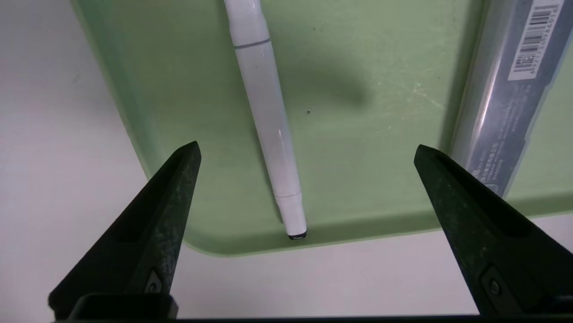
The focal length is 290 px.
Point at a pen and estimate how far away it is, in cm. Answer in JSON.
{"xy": [264, 103], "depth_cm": 13.3}
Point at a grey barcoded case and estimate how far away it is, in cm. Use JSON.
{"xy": [501, 111], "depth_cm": 14.1}
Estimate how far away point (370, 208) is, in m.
0.188
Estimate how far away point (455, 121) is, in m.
0.159
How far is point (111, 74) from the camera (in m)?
0.133
